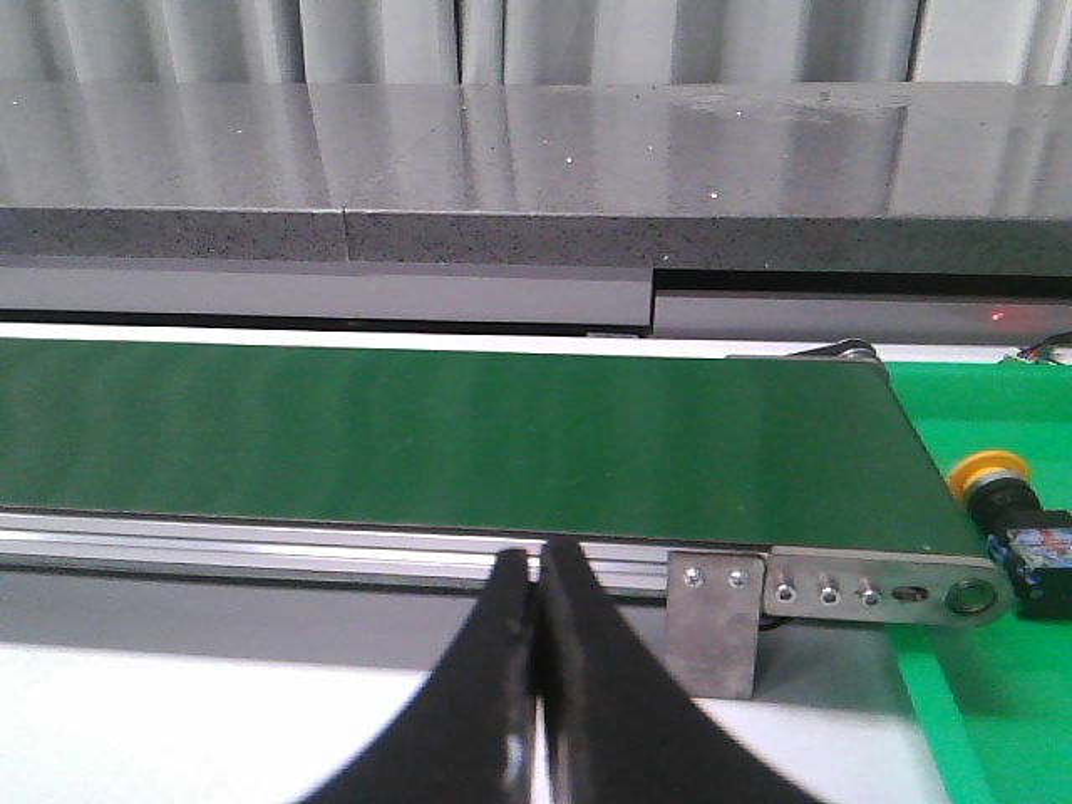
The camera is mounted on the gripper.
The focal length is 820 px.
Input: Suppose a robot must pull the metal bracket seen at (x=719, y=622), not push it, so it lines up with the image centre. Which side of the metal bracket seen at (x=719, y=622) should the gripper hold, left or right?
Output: left
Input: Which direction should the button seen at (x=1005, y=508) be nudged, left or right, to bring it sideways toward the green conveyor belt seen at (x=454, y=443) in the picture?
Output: left
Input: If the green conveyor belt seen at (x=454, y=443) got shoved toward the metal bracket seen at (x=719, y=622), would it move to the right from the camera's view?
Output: yes
